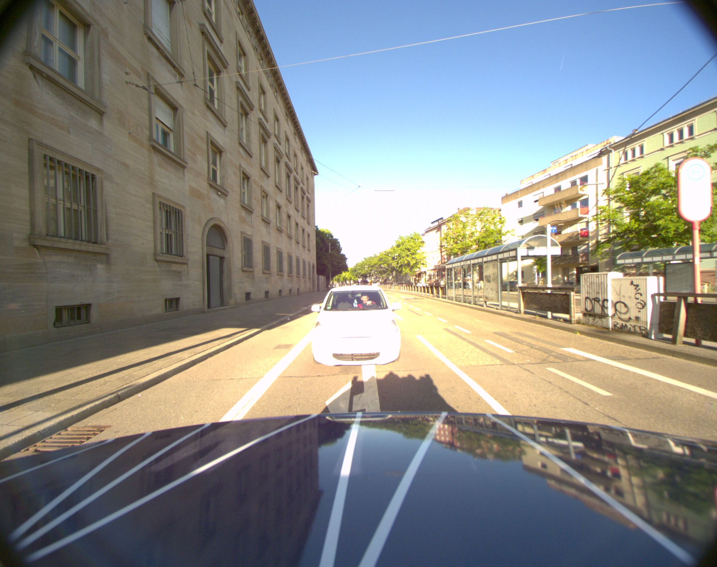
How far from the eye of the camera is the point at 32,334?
18.7 ft

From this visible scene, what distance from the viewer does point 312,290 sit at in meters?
37.9

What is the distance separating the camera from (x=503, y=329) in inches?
323

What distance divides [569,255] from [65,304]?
4179 cm

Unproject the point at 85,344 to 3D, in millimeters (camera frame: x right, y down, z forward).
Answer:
(-7139, 1509, 6543)

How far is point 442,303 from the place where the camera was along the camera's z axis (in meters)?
17.4

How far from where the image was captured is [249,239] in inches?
658

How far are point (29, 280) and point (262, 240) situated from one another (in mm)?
13768

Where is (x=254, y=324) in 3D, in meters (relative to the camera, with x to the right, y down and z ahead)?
(-4.22, 1.51, 10.11)

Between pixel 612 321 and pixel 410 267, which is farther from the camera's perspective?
pixel 410 267

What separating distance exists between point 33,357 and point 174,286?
4.88 m

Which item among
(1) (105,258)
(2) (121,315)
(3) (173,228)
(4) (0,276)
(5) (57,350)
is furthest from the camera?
(3) (173,228)

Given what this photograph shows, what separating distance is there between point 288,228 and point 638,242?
104 feet

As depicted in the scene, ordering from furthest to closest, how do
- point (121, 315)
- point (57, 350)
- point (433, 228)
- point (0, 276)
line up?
point (433, 228), point (121, 315), point (57, 350), point (0, 276)

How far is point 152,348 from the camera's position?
20.8 ft

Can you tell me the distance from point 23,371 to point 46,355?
116cm

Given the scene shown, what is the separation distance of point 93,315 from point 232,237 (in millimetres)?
8402

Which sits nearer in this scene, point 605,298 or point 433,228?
point 605,298

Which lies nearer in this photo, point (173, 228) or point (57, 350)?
point (57, 350)

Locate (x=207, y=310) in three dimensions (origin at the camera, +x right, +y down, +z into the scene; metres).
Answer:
(-7.43, 1.19, 12.24)

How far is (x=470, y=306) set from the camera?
537 inches

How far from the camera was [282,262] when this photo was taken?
2334 cm

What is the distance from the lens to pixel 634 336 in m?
5.72
